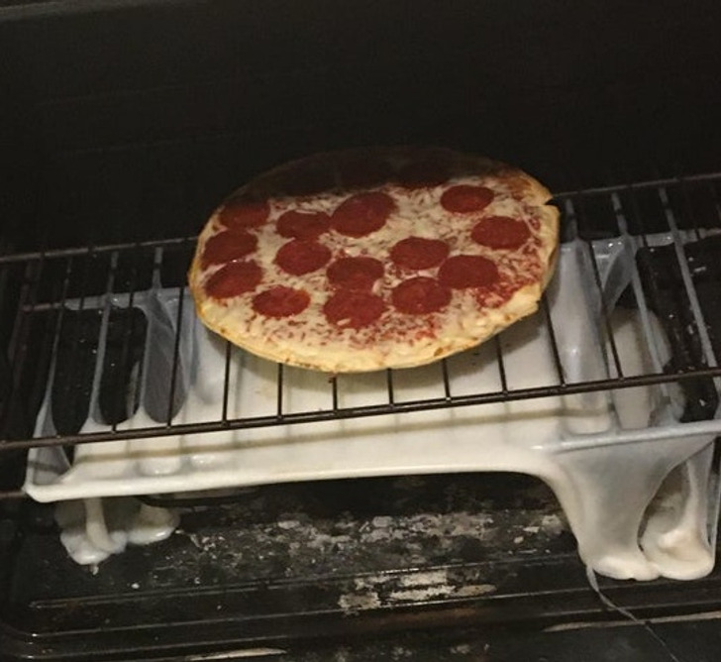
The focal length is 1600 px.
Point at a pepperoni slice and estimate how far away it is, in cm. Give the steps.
Pixel: (362, 214)
Edges: (333, 226), (393, 201)
Apparent span = √((393 − 333)² + (226 − 201)²) = 65 px
Physical span ≈ 5.0 cm
Depth = focal length × physical span ÷ apparent span = 1600 × 5.0 ÷ 65 = 123.1 cm
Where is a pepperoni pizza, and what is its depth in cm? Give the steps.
Pixel: (373, 258)
Edges: (189, 281), (555, 234)
Apparent span = √((555 − 189)² + (281 − 234)²) = 369 px
Physical span ≈ 27.4 cm
Depth = focal length × physical span ÷ apparent span = 1600 × 27.4 ÷ 369 = 118.8 cm
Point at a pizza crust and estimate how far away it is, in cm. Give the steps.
Pixel: (370, 342)
Edges: (198, 315), (555, 256)
Apparent span = √((555 − 198)² + (315 − 256)²) = 362 px
Physical span ≈ 25.8 cm
Depth = focal length × physical span ÷ apparent span = 1600 × 25.8 ÷ 362 = 114.0 cm
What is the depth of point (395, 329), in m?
1.134
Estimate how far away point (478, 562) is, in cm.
122.2
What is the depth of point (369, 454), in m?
1.165
